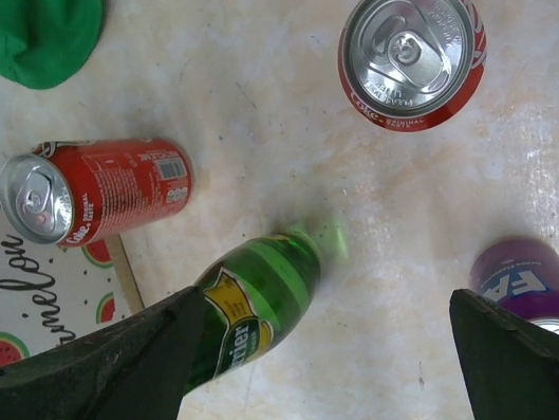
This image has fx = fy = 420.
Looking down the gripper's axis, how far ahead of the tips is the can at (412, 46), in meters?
Approx. 0.085 m.
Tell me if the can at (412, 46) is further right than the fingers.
yes
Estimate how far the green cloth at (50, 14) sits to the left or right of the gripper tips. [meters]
About 0.216 m left.
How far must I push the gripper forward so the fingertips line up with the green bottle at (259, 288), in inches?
Around 2.0 in to go.
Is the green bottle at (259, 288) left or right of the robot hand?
Pretty sure it's left.
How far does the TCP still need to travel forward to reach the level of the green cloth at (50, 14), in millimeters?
251 mm from the fingertips.
